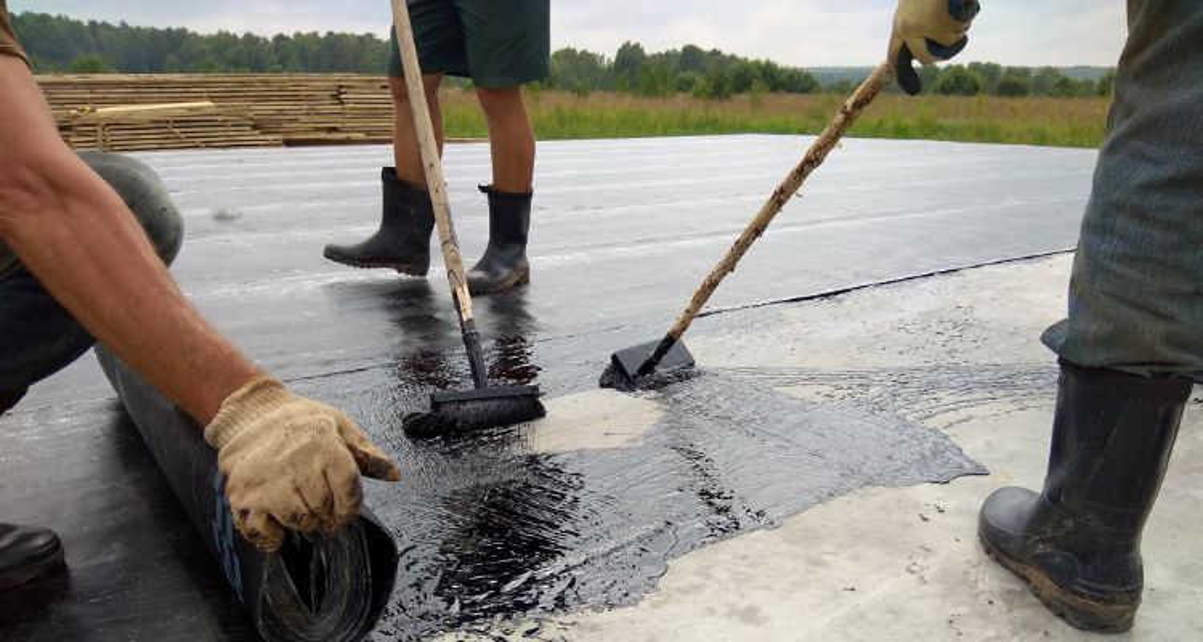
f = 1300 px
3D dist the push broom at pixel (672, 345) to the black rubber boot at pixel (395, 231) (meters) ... 1.2
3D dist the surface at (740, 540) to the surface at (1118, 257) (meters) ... 0.8
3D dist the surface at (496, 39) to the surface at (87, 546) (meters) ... 2.0
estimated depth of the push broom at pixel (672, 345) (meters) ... 3.1
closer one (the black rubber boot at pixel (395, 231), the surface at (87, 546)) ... surface at (87, 546)
